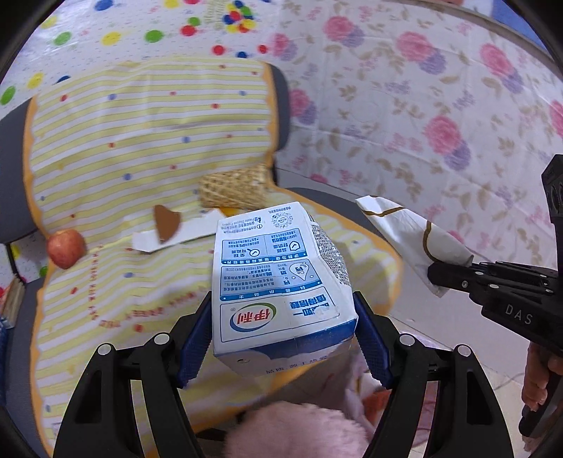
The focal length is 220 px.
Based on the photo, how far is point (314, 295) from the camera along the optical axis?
9.8 centimetres

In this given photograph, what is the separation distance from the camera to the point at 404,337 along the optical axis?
0.07 metres

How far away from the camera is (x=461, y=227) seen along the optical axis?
18.69 inches

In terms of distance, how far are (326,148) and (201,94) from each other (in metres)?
0.45

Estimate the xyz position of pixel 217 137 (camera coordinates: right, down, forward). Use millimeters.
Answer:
(-141, -219, 411)

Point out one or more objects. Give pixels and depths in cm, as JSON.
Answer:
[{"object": "chair cover", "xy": [140, 141], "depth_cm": 30.3}, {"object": "milk carton", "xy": [277, 281], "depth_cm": 10.7}]

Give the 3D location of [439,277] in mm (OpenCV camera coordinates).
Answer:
(122, 29, 136)

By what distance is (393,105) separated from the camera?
1.549 feet

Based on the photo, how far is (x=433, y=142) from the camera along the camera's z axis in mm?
446

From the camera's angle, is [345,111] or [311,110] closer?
[345,111]

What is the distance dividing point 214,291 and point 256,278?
0.074 ft

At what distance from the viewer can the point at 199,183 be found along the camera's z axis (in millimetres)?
436

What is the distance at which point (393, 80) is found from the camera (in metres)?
0.43

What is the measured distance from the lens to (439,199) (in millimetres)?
496

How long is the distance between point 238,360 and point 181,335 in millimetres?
27

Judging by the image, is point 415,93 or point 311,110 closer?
point 415,93

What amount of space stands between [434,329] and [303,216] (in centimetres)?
84.0

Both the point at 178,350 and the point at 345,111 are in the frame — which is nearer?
the point at 178,350
